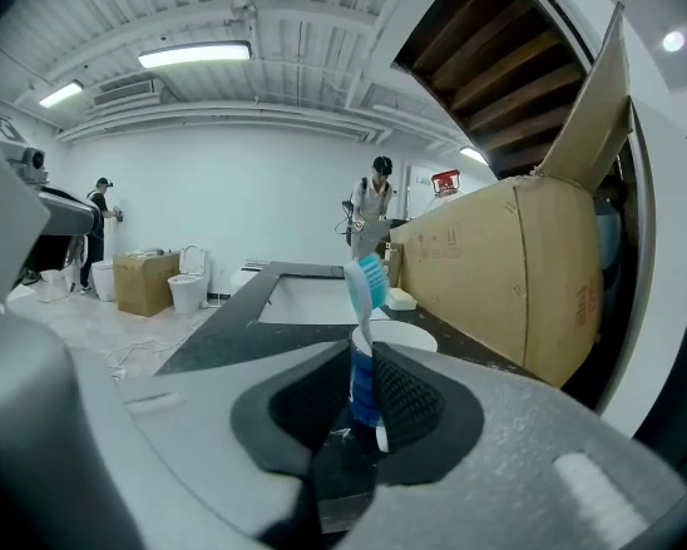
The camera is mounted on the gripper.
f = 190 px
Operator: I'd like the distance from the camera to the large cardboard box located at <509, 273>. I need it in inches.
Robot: Maybe 8.7 in.
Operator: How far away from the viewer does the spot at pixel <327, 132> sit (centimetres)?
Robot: Looks like 211.8 cm.
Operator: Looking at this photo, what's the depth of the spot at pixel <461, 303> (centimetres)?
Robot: It's 33.8 cm away.
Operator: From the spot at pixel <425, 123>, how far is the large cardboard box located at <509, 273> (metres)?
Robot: Just about 2.509 m.
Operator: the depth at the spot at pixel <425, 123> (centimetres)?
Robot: 174.7 cm, roughly.
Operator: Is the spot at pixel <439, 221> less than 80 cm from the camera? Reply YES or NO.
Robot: YES
